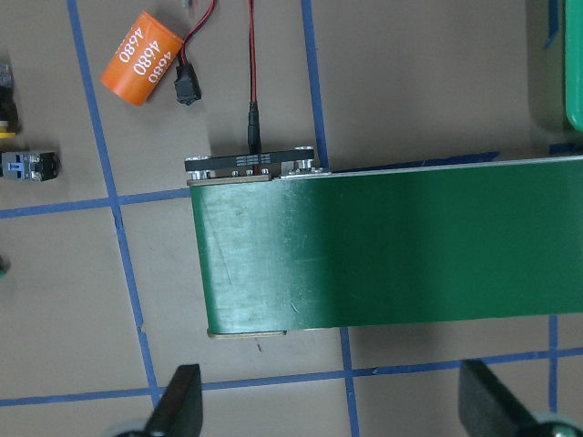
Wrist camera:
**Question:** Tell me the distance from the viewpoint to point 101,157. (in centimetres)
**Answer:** roughly 46.9 centimetres

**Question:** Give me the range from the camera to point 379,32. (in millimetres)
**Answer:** roughly 432 millimetres

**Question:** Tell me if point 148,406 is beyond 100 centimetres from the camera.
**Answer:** no

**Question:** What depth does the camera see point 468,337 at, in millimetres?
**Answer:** roughly 496 millimetres

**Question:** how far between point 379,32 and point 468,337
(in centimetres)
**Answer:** roughly 35.6 centimetres

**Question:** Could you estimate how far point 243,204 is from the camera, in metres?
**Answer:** roughly 0.398 metres

